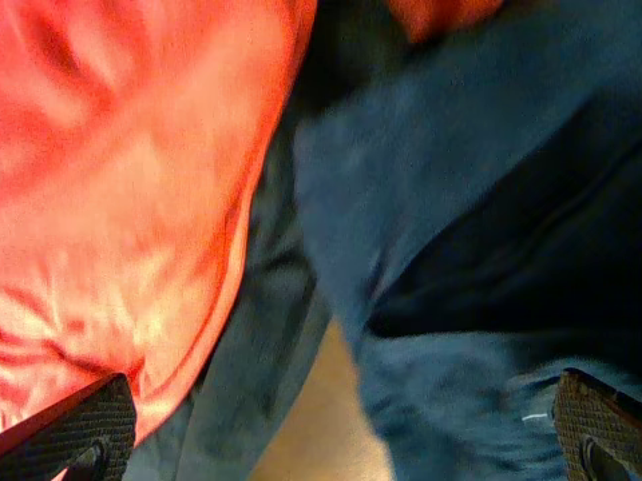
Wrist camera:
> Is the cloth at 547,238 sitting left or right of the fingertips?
I'd say right.
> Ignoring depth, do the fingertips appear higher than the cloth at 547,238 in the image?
Nope.
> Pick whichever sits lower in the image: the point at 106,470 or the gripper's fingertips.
The point at 106,470 is lower in the image.
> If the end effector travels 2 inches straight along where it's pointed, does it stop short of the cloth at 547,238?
yep
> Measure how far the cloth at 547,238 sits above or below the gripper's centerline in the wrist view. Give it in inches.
You need 0.3 inches up.
